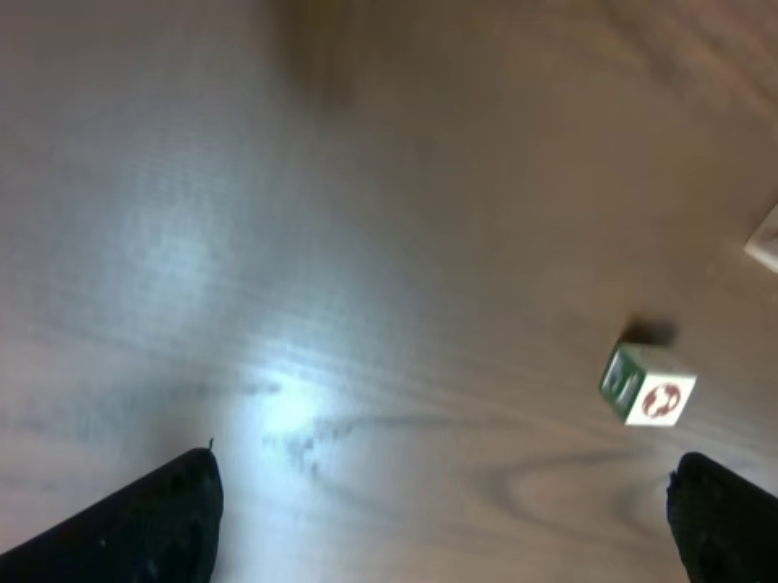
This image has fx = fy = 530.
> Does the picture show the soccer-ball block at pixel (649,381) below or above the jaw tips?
Above
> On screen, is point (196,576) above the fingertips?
No
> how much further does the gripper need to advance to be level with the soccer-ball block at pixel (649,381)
13.4 cm
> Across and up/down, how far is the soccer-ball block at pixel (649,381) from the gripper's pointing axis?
Right: 9.7 cm / down: 7.5 cm
